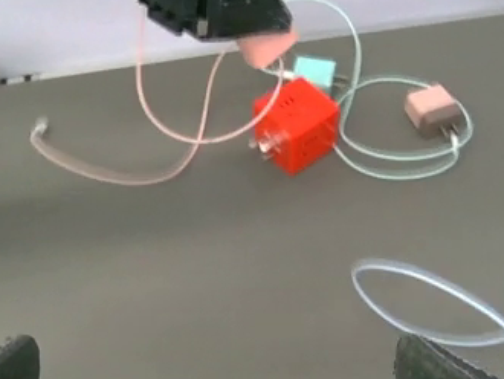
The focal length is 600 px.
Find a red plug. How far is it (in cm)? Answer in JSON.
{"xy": [297, 133], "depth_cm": 54.8}
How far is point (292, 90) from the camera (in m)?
0.574
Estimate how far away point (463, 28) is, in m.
0.688
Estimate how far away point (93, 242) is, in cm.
57.2
